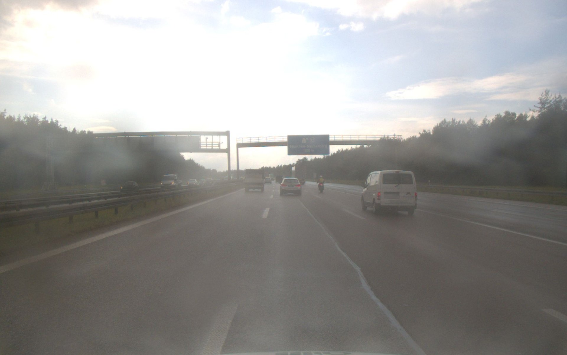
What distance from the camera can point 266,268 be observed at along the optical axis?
7806 mm

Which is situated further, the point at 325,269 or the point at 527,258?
the point at 527,258

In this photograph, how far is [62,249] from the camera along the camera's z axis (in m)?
9.84

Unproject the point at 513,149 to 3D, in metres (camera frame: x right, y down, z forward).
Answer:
(32.07, -3.35, 67.67)

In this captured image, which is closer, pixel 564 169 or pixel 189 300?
pixel 189 300

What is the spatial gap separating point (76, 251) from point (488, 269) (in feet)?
25.6

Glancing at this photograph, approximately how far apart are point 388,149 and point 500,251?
902cm

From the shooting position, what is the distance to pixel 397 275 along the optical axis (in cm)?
742

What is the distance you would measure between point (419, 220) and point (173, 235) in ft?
33.8

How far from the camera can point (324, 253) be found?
30.6ft

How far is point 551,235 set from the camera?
12.6m

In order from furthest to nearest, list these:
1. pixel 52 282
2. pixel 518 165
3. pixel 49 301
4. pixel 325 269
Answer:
1. pixel 518 165
2. pixel 325 269
3. pixel 52 282
4. pixel 49 301

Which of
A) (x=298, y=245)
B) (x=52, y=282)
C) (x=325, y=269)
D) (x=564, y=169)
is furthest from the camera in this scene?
(x=564, y=169)

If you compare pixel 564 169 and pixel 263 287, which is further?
pixel 564 169

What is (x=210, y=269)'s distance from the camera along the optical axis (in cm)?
788

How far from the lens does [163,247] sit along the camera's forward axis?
10.3 m

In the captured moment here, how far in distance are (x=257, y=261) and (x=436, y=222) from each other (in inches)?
466

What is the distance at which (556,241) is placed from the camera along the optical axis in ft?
38.6

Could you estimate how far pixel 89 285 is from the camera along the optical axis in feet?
21.5

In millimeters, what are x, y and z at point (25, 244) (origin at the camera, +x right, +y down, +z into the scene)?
(-5563, 1416, 10101)

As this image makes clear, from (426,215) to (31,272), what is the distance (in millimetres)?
14629

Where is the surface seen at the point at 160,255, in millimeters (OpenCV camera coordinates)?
(-2412, 1463, 9026)

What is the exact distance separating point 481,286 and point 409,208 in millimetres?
12168
